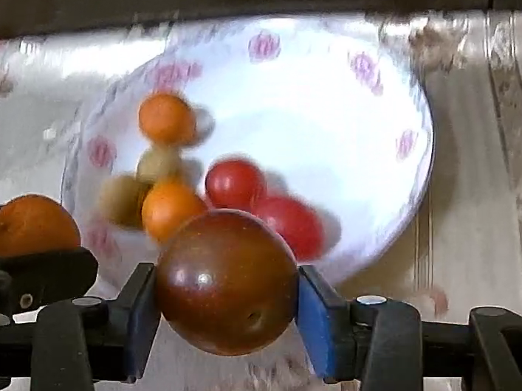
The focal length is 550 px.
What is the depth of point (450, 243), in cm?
23.2
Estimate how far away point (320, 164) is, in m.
0.272
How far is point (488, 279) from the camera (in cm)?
21.5
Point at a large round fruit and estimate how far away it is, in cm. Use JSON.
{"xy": [225, 271], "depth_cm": 12.6}
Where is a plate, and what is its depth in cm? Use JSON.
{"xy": [331, 115], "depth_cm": 28.8}
